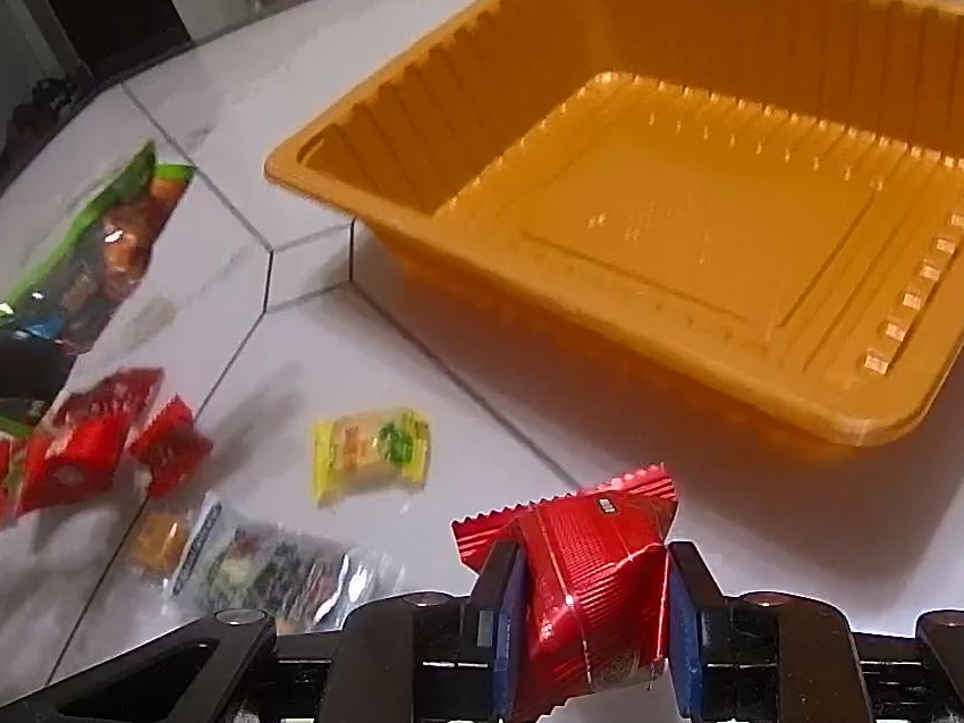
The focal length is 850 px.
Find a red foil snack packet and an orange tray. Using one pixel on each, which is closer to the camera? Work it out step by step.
Red foil snack packet: pixel (597, 621), depth: about 12.0 cm
Orange tray: pixel (767, 179), depth: about 35.1 cm
Depths: 12.0 < 35.1
Answer: red foil snack packet
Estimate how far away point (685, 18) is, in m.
0.385
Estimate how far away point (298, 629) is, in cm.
23.3
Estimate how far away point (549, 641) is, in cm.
11.5
